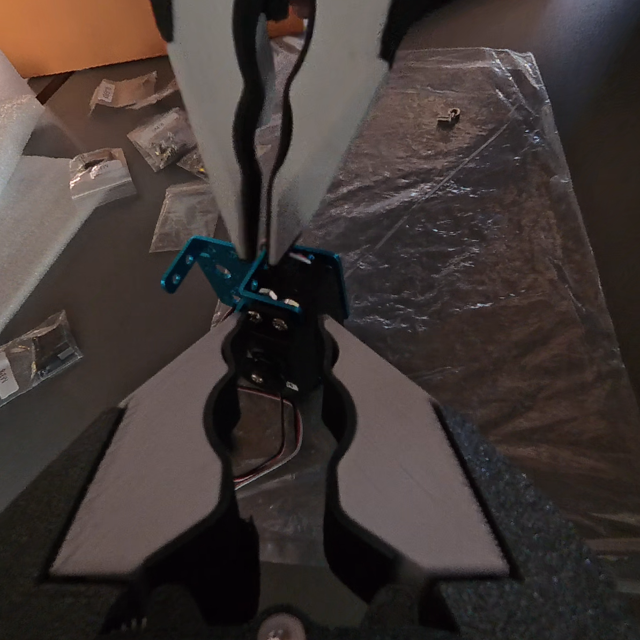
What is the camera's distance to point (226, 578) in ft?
0.493

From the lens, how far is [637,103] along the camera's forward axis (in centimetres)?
25.5

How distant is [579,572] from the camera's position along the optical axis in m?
0.063

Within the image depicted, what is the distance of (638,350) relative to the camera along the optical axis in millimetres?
179

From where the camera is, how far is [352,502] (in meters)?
0.071

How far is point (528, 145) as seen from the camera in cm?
25.1

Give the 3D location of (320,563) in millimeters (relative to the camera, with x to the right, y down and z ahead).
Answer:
(0, 89, 150)

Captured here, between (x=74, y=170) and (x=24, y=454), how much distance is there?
204 millimetres

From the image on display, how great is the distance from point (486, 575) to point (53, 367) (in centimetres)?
22.8

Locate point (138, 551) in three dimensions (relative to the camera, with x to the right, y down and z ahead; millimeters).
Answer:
(-28, 35, 60)

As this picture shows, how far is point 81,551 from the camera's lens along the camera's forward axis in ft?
0.194

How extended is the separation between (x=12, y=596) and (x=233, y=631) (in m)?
0.032

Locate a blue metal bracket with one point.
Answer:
(229, 284)

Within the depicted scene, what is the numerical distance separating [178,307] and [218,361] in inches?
5.30

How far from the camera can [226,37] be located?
0.124 meters

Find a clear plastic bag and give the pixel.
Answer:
[469, 263]

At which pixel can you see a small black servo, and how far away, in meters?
(277, 354), 0.154 meters
